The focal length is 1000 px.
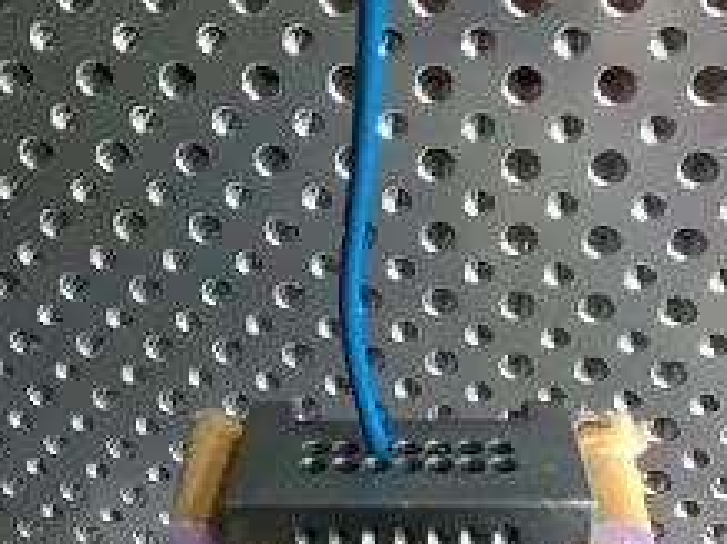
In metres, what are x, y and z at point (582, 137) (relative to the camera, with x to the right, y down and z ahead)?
(0.050, -0.031, 0.227)

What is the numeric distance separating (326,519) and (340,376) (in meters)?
0.173

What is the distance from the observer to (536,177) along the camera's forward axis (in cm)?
23.5

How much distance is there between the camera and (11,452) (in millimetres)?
318

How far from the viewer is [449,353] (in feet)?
0.880

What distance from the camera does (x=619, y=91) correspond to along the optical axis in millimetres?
223

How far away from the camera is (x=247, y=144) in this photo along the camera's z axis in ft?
0.795

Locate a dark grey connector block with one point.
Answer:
[396, 462]

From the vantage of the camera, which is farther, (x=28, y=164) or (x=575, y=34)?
(x=28, y=164)

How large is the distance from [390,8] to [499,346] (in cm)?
9.4

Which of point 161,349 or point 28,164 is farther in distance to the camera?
point 161,349

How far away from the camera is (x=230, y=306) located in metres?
0.271

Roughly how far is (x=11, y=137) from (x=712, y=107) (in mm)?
167

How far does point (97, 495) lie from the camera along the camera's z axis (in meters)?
0.323

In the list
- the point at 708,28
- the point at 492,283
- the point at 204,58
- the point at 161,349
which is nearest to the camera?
the point at 708,28

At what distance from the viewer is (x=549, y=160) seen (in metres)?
0.232

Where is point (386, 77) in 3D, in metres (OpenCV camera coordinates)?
(0.005, -0.044, 0.227)

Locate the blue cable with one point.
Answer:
(360, 160)

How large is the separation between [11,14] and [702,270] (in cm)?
17.3
